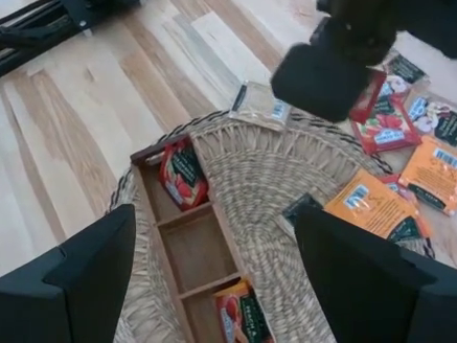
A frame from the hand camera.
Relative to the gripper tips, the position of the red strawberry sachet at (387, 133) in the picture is higher.
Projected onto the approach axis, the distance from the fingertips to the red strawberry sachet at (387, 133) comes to 12 in.
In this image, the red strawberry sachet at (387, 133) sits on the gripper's right.
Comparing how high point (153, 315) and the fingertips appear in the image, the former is lower.
